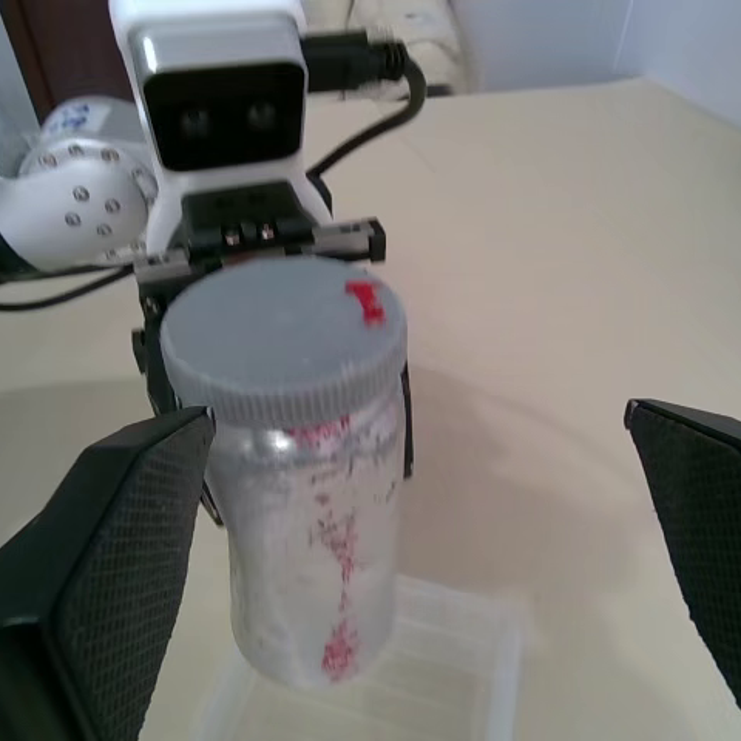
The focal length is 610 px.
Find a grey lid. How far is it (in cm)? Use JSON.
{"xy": [270, 343], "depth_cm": 11.0}
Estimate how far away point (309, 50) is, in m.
0.170
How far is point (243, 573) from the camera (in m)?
0.131
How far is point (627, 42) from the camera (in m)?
0.830
